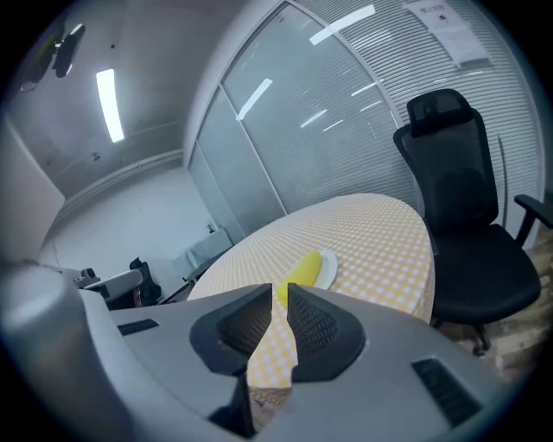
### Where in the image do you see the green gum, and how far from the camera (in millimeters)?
This photo doesn't show any green gum.

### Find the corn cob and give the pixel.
(304, 268)

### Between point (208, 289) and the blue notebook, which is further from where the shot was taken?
I'd need a view that shows the blue notebook, and this one doesn't.

